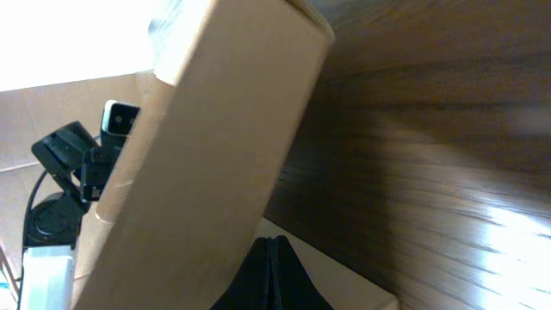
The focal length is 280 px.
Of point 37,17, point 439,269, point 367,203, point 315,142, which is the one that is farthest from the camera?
point 37,17

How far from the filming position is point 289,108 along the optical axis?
0.091m

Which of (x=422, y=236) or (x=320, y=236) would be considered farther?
(x=320, y=236)

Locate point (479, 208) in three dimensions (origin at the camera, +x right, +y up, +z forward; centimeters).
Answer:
(5.9, -1.6, 7.9)

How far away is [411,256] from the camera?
0.346 ft

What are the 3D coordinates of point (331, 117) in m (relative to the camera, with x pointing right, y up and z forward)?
(0.026, 0.016, 0.124)

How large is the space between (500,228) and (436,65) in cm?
4.8

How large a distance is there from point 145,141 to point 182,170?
1.3 centimetres

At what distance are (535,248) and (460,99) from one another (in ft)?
0.138

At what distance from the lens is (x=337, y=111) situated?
12.0 centimetres

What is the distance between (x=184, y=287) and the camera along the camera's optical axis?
0.289 ft

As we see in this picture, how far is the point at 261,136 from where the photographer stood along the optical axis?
8.9 centimetres

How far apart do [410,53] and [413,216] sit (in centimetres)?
5.6

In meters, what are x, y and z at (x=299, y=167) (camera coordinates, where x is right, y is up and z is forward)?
(0.015, -0.008, 0.159)

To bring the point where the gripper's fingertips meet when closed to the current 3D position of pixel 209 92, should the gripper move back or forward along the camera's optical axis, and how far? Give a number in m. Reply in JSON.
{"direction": "back", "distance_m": 0.017}

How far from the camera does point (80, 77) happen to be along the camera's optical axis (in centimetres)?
81.6

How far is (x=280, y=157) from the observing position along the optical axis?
0.094m

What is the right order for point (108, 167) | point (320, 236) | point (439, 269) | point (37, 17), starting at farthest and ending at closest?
1. point (37, 17)
2. point (108, 167)
3. point (320, 236)
4. point (439, 269)

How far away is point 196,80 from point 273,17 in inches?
1.14

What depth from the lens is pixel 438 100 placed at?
8.1 centimetres

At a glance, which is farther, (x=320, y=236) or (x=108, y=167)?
(x=108, y=167)

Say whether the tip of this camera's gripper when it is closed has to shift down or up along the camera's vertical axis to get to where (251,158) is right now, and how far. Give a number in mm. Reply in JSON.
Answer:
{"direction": "up", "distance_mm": 33}

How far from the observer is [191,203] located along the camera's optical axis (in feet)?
0.272

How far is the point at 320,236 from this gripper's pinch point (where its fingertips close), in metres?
0.072

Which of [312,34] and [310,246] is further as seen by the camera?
[310,246]

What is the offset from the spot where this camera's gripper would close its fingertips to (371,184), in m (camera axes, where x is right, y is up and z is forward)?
(0.040, 0.022, 0.019)

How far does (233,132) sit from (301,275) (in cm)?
4.4
